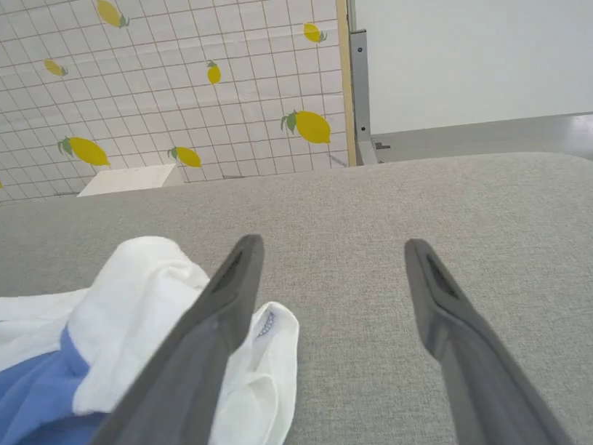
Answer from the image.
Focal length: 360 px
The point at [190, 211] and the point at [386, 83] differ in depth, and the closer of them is the point at [190, 211].
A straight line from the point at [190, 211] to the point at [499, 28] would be 0.925 m long.
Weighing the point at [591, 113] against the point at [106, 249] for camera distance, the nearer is the point at [106, 249].
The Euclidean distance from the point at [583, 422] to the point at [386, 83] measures 0.933 m.
